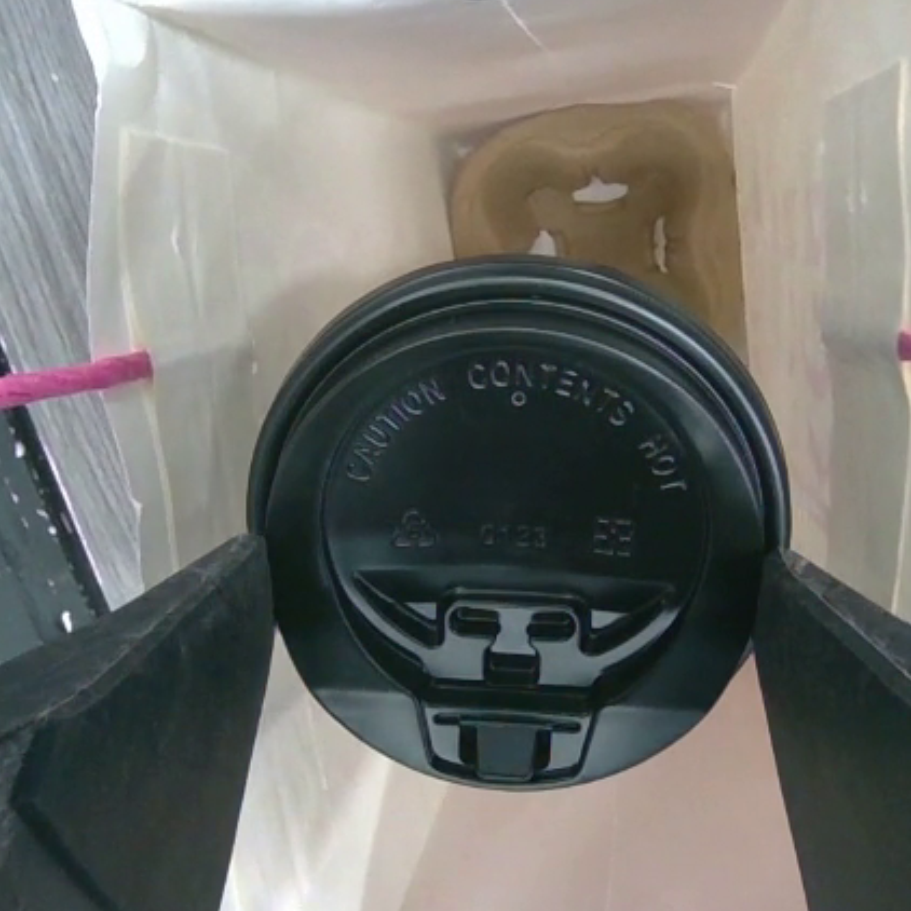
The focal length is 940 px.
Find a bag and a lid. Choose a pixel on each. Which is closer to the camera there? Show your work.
Bag: at (305, 78), depth ≈ 21.2 cm
Lid: at (521, 469), depth ≈ 13.6 cm
Compare the depths: 13.6 < 21.2
Answer: lid
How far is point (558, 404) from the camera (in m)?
0.133
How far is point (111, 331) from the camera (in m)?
0.152
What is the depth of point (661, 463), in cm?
13.5
